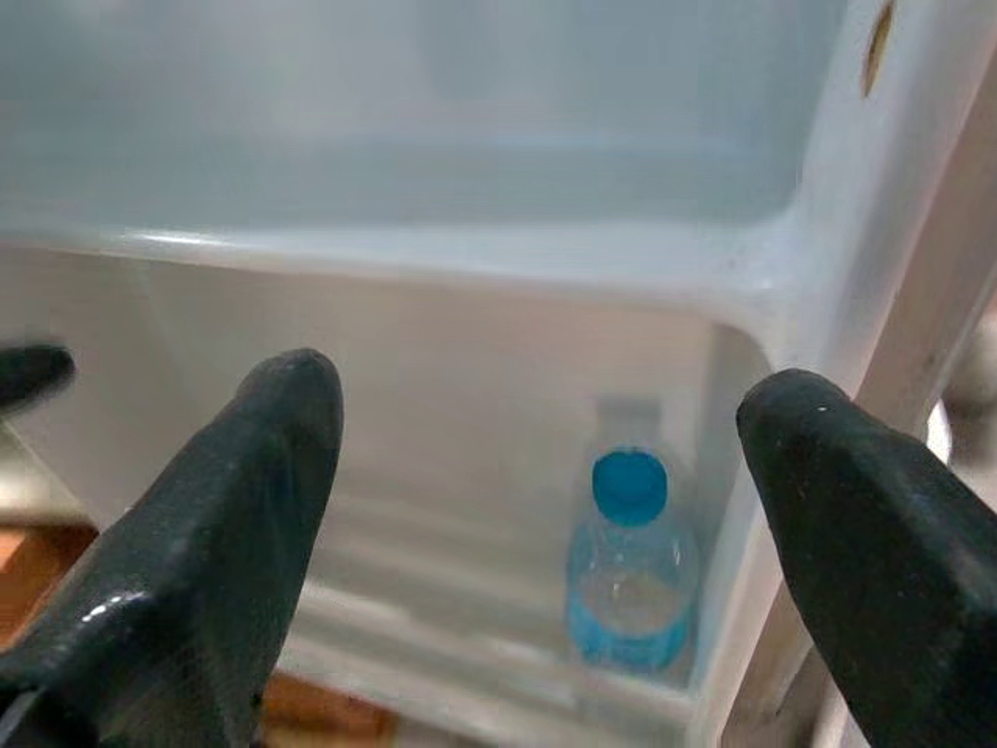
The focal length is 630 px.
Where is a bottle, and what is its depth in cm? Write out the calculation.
Position in the image: (631, 557)
Edge pixels: (569, 557), (697, 562)
Size in pixels = √((697 - 569)² + (562 - 557)²) = 128 px
True size ≈ 5.5 cm
Depth = focal length · true size / size in pixels = 630 · 5.5 / 128 = 27.1 cm
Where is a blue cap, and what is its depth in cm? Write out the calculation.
Position in the image: (628, 476)
Edge pixels: (630, 449), (630, 525)
Size in pixels = 525 - 449 = 76 px
True size ≈ 3.0 cm
Depth = focal length · true size / size in pixels = 630 · 3.0 / 76 = 24.9 cm
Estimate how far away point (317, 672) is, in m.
0.369
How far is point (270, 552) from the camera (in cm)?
7.0
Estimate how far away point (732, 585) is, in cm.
22.2
